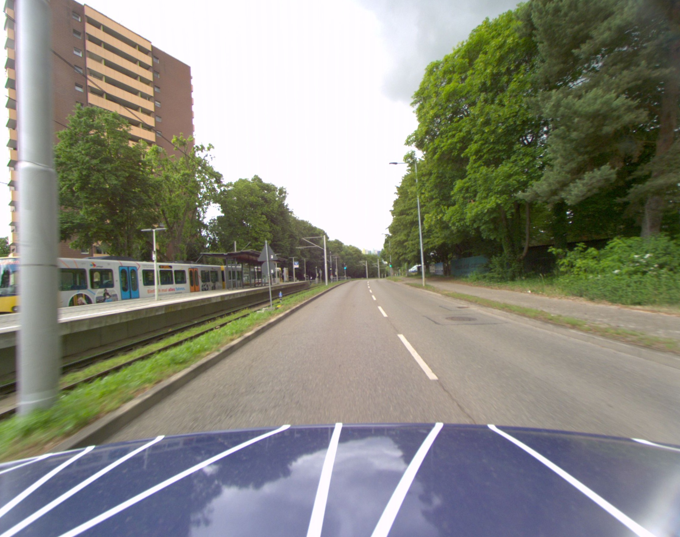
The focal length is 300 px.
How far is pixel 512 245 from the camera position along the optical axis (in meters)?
19.3

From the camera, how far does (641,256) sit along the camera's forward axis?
9.45 metres

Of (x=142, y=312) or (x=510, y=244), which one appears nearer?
(x=142, y=312)

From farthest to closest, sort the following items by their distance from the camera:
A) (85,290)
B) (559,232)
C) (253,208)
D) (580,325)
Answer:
1. (253,208)
2. (559,232)
3. (85,290)
4. (580,325)

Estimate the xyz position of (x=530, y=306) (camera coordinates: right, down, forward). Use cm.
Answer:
(668, 136, 1046)

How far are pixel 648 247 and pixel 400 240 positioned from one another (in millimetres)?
21514

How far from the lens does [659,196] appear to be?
30.8 feet

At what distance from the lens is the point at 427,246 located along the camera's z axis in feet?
89.2

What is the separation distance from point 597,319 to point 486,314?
9.79 ft

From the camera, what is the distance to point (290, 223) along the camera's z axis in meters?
70.3

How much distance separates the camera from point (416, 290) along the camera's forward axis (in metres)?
22.0

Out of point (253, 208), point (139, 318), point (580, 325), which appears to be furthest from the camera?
point (253, 208)

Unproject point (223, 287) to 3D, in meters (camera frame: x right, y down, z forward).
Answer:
(-12.19, 2.00, 30.89)

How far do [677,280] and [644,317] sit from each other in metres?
2.33

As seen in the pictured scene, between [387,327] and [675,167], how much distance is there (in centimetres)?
1017

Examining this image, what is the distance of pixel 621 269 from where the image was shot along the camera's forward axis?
9351mm

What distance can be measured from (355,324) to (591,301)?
800 centimetres

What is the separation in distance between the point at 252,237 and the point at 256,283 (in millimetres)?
22868

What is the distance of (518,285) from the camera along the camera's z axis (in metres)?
15.8

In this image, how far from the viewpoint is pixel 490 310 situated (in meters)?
10.3

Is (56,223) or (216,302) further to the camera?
(56,223)

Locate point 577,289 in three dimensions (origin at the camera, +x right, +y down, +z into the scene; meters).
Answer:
(8.85, 0.80, 11.10)
